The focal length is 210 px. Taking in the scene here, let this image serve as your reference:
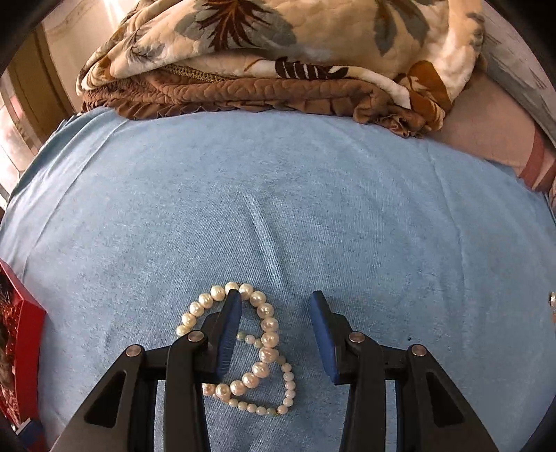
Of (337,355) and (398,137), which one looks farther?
(398,137)

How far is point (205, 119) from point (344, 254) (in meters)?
0.24

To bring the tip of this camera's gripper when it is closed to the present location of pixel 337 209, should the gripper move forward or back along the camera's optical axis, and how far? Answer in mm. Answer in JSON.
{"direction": "forward", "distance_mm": 29}

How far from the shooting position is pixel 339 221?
0.15m

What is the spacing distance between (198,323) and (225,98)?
26.6 centimetres

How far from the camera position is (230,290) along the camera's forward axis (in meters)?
0.12

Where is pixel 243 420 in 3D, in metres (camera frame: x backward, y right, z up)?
(-0.091, -0.018, -0.106)

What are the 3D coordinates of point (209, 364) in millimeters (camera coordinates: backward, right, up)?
(-62, -22, -43)

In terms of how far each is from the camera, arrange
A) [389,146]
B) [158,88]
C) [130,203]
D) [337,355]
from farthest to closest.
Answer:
[158,88]
[389,146]
[130,203]
[337,355]

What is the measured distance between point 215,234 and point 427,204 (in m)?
0.19

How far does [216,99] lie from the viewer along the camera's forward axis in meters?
0.23

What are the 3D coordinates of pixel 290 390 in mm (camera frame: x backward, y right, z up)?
(-99, 9, -85)

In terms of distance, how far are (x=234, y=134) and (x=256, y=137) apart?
0.094 ft

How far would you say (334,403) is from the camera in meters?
0.09

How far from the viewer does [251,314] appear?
0.12 metres

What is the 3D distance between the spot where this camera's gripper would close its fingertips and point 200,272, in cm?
5.4

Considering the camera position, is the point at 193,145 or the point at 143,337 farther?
the point at 193,145

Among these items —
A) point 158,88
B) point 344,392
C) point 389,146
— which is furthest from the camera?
point 158,88

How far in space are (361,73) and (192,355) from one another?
11.87 inches

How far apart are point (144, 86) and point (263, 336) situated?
40.5 centimetres

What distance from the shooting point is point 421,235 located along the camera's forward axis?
5.62 inches

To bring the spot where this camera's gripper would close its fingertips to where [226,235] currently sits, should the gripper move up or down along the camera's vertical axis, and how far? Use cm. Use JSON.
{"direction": "up", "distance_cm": 4.0}

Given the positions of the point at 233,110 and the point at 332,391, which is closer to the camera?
the point at 332,391

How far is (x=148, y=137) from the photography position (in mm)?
236

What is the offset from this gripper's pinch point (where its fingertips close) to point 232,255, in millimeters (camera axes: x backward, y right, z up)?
(-13, -30, 26)

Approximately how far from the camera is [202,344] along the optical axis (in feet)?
0.23

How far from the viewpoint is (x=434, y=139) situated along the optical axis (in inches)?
8.70
